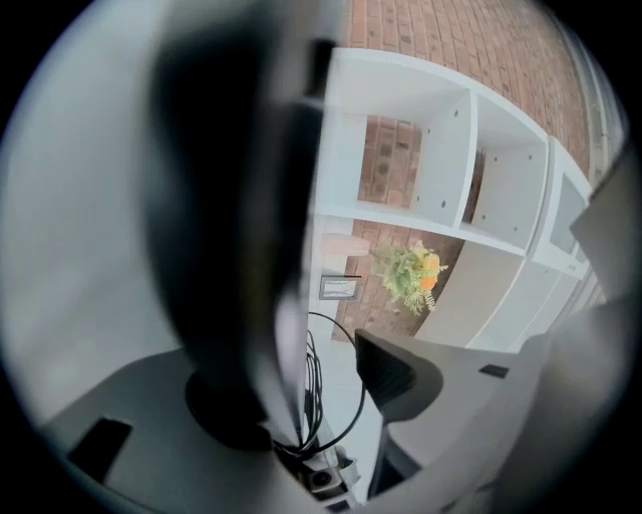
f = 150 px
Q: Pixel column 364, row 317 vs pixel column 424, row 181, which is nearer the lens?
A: Pixel column 424, row 181
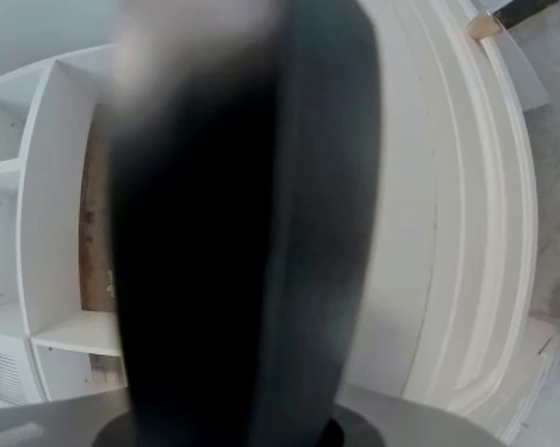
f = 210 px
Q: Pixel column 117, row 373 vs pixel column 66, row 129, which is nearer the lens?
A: Pixel column 66, row 129
